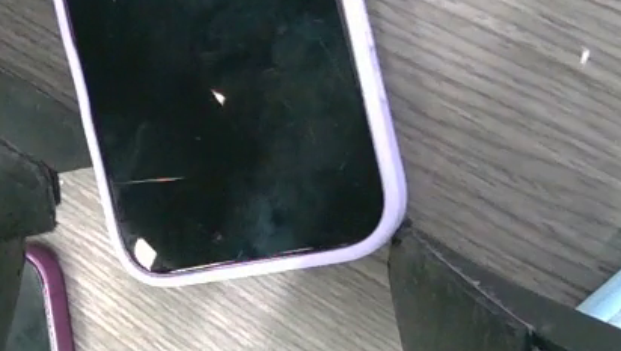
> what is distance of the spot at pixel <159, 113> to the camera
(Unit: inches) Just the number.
6.2
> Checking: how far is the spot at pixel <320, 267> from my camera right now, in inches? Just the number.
6.5
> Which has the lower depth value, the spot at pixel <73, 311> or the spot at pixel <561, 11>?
spot at pixel <561, 11>
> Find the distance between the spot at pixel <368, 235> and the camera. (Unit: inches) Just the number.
5.9
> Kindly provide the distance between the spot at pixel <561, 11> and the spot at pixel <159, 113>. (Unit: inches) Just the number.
3.6
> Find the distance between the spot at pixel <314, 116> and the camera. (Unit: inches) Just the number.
5.8
